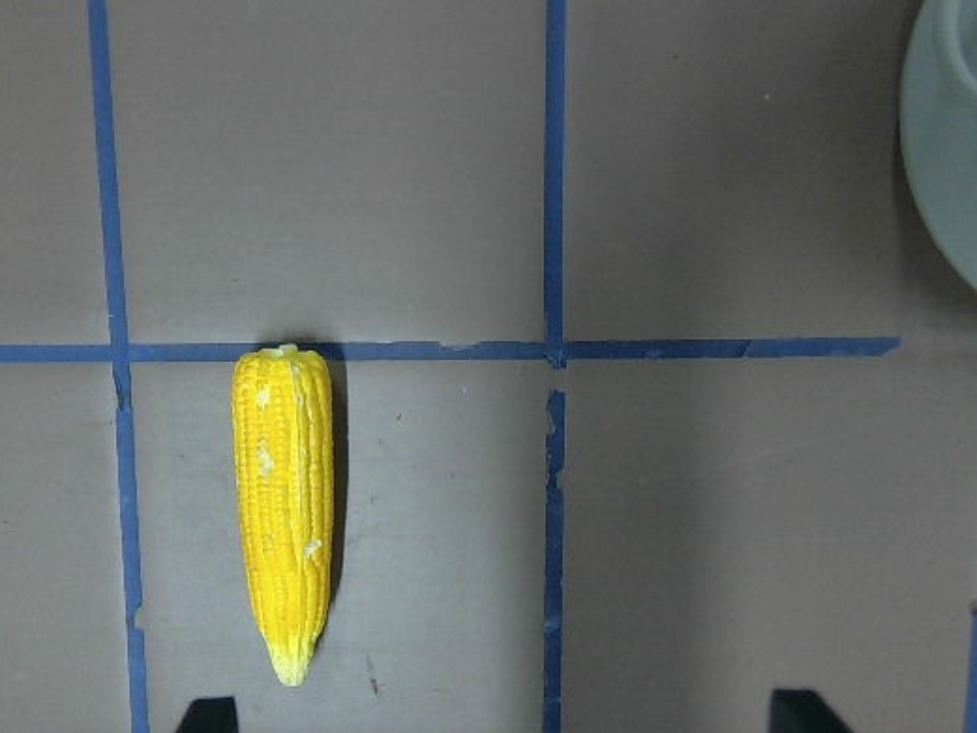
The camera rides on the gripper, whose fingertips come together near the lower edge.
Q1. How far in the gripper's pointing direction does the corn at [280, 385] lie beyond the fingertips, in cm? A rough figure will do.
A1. Approximately 28 centimetres.

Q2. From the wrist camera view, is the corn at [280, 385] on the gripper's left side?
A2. Yes.

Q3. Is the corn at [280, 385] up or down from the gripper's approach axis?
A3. Up.

